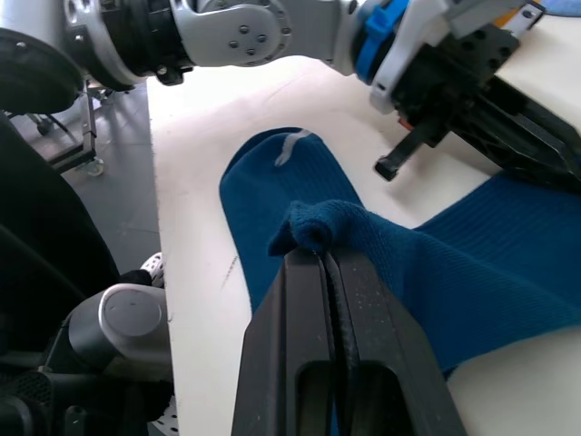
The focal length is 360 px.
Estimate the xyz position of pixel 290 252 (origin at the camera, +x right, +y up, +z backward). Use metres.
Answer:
(0.001, -0.008, -0.082)

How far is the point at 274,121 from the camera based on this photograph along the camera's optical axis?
0.280 m

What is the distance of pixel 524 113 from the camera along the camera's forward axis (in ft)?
0.568

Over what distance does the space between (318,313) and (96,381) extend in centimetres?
31.8

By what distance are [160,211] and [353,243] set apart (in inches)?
7.81

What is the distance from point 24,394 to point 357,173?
0.293m

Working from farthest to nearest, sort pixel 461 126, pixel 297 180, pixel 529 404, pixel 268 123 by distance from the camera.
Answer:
pixel 268 123 > pixel 297 180 > pixel 461 126 > pixel 529 404

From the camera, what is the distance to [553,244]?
0.158 meters

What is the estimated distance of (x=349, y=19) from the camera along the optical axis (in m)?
0.188

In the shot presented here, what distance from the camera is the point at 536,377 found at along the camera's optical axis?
0.134 metres

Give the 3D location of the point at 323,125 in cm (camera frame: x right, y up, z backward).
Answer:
(2.5, 6.7, -25.7)

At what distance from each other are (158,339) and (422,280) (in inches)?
11.89

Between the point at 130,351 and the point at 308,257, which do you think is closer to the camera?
the point at 308,257

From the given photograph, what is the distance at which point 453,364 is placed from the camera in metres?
0.136

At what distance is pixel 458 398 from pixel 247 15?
207 mm

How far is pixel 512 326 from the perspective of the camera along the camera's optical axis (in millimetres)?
135

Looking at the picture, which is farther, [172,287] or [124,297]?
[124,297]

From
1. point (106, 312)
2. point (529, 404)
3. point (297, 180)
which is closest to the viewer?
point (529, 404)

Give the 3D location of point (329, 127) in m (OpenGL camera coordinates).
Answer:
(0.029, 0.065, -0.254)

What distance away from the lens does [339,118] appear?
257mm

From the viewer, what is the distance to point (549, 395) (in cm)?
13.0

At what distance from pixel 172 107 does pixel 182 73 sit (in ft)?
0.395

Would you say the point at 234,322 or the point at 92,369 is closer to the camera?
the point at 234,322
